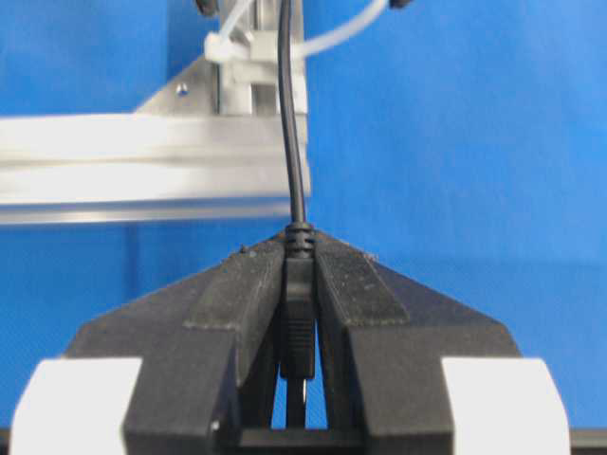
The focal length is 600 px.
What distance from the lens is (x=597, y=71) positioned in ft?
0.824

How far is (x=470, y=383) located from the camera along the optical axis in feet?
0.217

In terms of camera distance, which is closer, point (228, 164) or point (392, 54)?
point (228, 164)

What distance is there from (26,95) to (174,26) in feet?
0.208

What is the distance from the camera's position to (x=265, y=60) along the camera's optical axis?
0.202m

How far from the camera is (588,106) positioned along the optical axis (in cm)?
24.5

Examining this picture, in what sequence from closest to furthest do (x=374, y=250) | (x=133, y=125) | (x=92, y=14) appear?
1. (x=133, y=125)
2. (x=374, y=250)
3. (x=92, y=14)

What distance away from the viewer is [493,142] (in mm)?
237

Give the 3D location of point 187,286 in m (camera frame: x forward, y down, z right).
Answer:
(0.097, 0.010, -0.017)

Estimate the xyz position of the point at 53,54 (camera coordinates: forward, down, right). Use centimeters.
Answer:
(23.5, -6.6, -9.3)

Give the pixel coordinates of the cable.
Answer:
(292, 124)

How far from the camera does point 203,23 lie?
24.4 cm

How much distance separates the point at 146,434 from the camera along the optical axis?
0.061 metres

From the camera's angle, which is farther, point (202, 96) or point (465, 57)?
point (465, 57)

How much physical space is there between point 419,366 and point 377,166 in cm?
16.7

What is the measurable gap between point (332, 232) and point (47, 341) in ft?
0.342

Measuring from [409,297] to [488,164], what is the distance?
15.7 centimetres

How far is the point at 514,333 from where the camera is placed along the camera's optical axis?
21.1 cm
